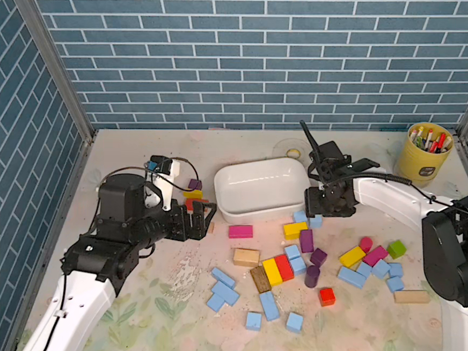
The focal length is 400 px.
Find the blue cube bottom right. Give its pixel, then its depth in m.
(295, 322), 0.839 m
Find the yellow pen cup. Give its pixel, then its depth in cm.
(428, 145), 106.8 cm
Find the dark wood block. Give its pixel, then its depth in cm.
(260, 278), 91.7 cm
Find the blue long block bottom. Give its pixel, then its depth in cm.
(271, 310), 87.5 cm
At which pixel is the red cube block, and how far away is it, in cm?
(328, 297), 88.3 cm
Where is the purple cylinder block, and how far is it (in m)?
(311, 278), 0.915 m
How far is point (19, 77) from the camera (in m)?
0.932
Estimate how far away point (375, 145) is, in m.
1.216
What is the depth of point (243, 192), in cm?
109.0
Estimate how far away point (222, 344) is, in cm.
83.7
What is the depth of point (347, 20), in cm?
98.4
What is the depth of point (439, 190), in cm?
110.7
